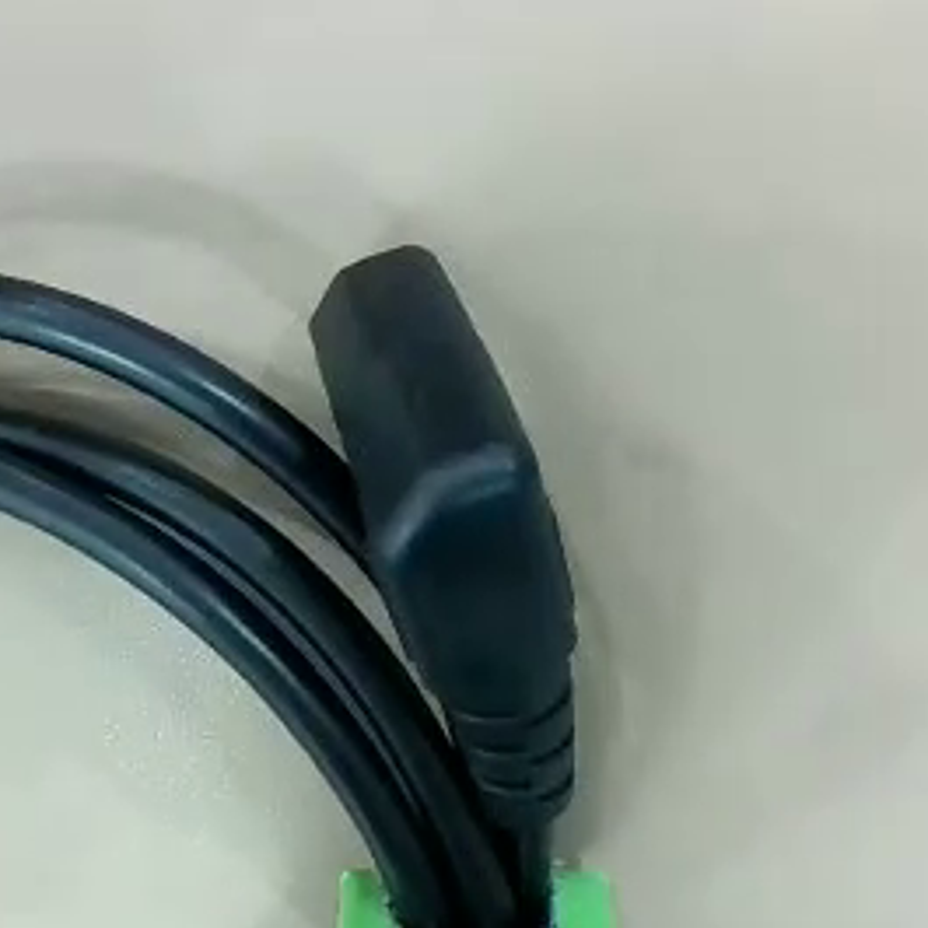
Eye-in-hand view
[INFO] the black plug at (446, 488) camera distance: 10.4 centimetres
[INFO] est. length of the black plug at (446, 488): 6.0 centimetres
[INFO] the black plug at (446, 488) width estimate: 1.6 centimetres
